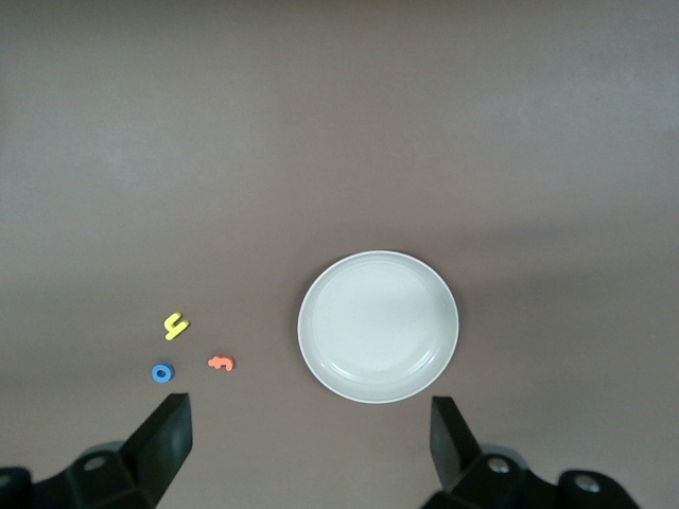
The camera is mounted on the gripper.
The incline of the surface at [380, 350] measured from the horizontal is 1 degree.
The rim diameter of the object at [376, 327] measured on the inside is 19 cm.
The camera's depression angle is 80 degrees.
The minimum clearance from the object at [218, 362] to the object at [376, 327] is 9 cm.
